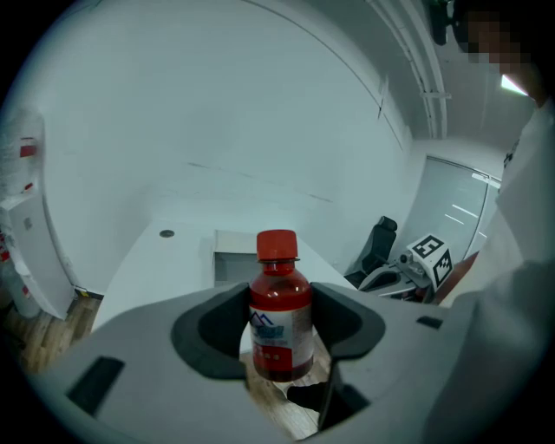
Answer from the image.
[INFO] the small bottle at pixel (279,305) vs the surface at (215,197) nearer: small bottle at pixel (279,305)
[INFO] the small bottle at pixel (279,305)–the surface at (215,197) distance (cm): 60.9
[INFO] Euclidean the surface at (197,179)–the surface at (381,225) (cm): 220.0
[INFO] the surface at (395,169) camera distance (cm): 132.0
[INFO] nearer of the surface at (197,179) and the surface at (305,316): surface at (305,316)
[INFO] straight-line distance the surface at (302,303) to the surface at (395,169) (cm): 209.5
